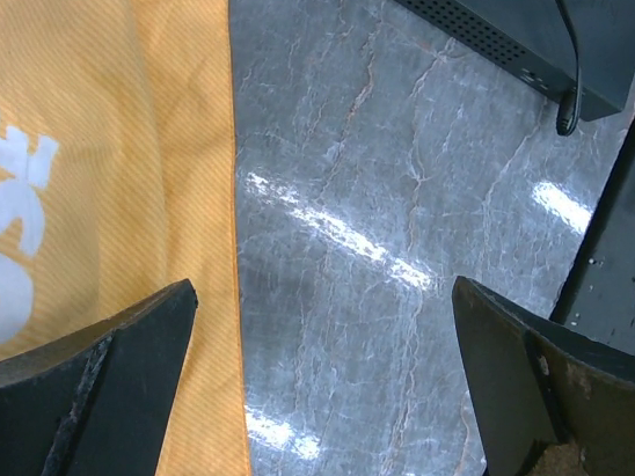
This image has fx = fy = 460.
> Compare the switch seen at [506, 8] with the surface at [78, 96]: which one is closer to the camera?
The surface at [78, 96].
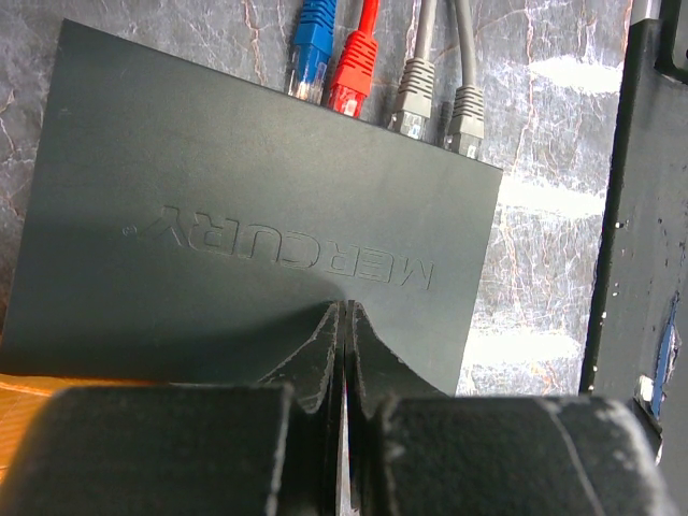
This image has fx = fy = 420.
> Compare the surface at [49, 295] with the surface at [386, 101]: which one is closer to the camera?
The surface at [49, 295].
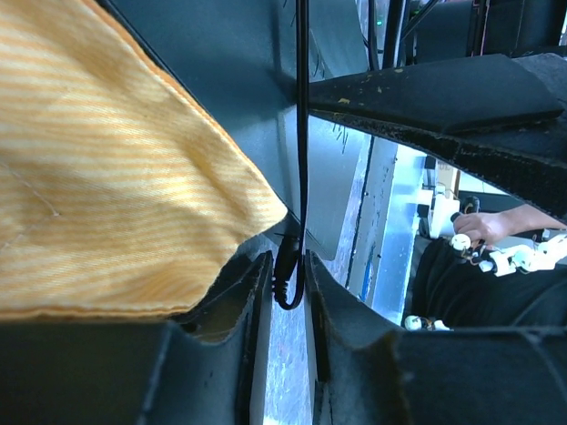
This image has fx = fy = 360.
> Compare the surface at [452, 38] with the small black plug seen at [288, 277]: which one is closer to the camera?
The small black plug seen at [288, 277].
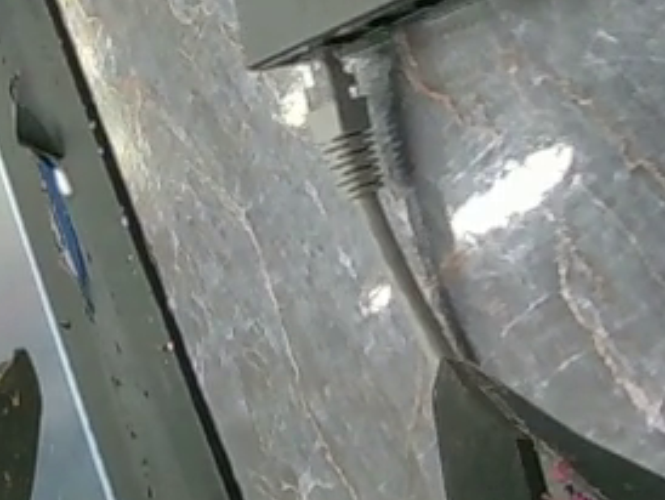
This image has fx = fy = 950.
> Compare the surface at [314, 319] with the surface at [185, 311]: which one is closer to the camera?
The surface at [314, 319].
